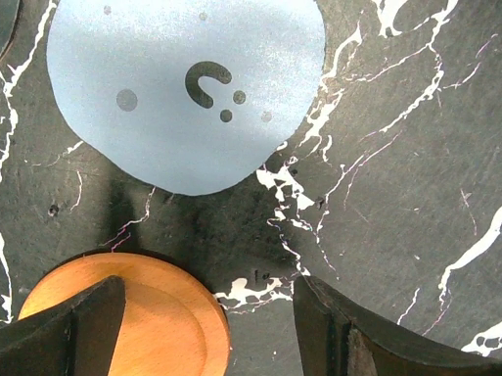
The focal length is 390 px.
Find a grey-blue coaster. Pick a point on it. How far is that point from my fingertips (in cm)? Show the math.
Where the fingertips would meet: at (207, 282), depth ≈ 14.9 cm
Grey-blue coaster: at (187, 90), depth ≈ 12.9 cm
Ahead = object depth - fingertip depth = 12.9 - 14.9 = -2.0 cm
Right of the fingertips ≈ -0.6 cm
Down from the fingertips ≈ -6.7 cm
Distance = √(ahead² + right² + down²) = √((-2.0)² + (-0.6)² + (-6.7)²) = 7.0 cm
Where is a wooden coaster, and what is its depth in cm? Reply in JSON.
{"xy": [172, 350], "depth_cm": 16.5}
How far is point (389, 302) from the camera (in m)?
0.171
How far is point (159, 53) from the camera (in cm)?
12.4
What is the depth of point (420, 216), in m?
0.155
